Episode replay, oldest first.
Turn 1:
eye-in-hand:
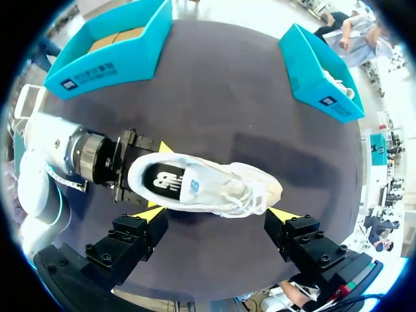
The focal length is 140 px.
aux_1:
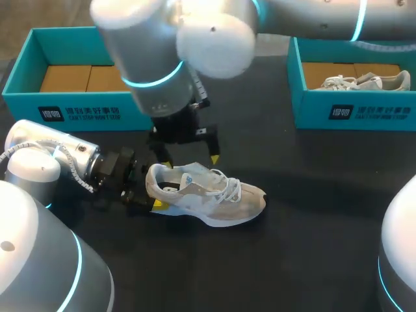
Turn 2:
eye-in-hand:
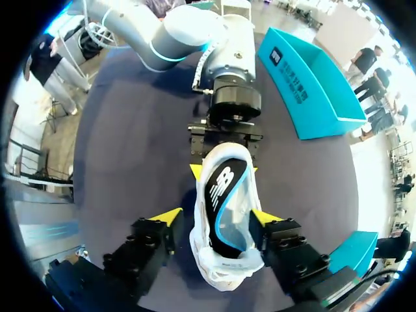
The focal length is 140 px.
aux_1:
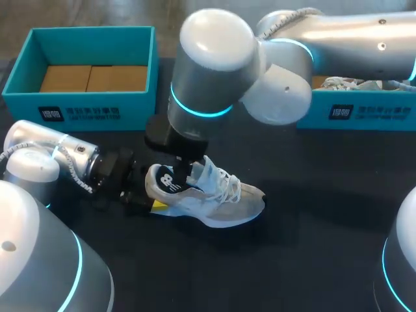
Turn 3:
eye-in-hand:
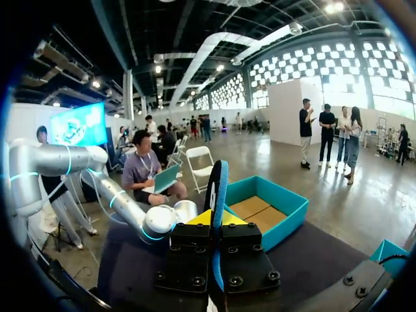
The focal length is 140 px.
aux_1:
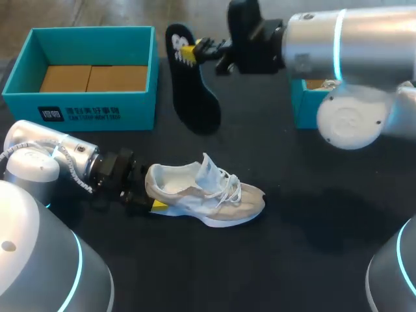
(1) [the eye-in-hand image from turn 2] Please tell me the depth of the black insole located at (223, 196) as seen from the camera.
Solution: About 16.4 cm
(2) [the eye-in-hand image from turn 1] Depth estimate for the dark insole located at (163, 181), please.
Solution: About 22.8 cm
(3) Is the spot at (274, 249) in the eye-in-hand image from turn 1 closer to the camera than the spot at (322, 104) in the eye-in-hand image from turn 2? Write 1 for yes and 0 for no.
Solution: 0
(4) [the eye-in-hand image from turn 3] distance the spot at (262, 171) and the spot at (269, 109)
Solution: About 406.1 cm
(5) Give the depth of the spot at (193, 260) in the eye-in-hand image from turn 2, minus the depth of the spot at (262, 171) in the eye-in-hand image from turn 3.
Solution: -279.3 cm
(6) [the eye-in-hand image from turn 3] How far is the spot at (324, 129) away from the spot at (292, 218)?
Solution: About 336.6 cm
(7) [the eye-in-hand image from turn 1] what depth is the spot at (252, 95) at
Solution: About 31.9 cm
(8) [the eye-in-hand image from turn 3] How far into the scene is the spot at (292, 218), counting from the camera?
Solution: About 42.3 cm
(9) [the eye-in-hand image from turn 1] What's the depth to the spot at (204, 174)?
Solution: About 19.4 cm
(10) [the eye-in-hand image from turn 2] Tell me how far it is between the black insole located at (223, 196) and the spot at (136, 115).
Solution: About 28.1 cm
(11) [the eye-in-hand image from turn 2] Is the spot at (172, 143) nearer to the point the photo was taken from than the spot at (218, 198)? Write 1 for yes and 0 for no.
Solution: 0
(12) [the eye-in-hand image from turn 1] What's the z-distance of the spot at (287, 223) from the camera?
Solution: About 7.1 cm
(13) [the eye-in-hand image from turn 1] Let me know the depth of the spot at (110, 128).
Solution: About 24.5 cm
